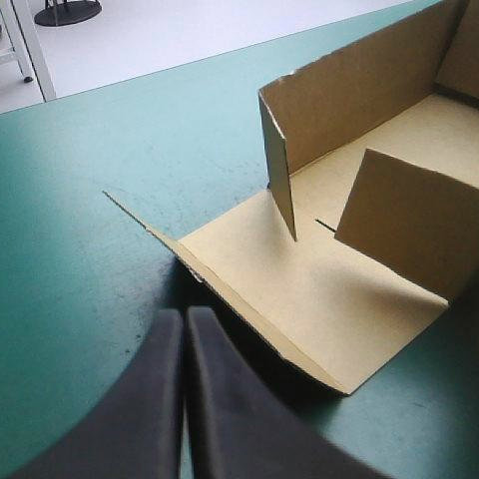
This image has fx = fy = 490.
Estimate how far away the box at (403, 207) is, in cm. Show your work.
True span ≈ 20.4 cm
Endpoints: (287, 75), (468, 282)
Apparent span = √((468 - 287)² + (282 - 75)²) = 275 px
Distance from the camera = focal length × true span / apparent span = 490 × 20.4 / 275 = 36.3 cm
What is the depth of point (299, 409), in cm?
29.9
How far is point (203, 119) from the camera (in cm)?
58.8
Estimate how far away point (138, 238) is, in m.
0.432
